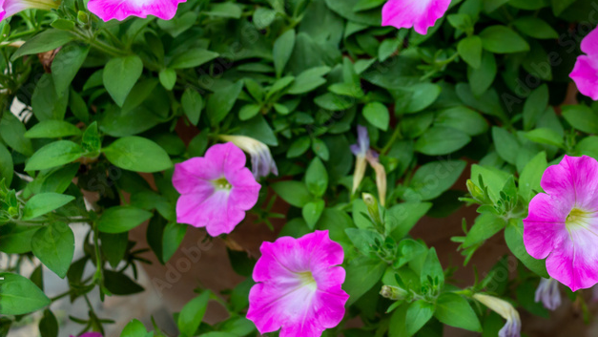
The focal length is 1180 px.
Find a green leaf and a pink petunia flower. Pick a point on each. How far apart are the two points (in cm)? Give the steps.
Green leaf: at (137, 155), depth ~ 57.9 cm
Pink petunia flower: at (587, 224), depth ~ 52.9 cm
Offset in the image plane ~ 21.7 cm
Depth offset = 57.9 - 52.9 = 5.0 cm
Total distance = sqrt(offset in the image plane**2 + depth offset**2) = sqrt(21.7**2 + 5.0**2) = 22.3 cm
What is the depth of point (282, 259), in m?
0.56
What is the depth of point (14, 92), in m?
0.62
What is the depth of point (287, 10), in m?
0.66
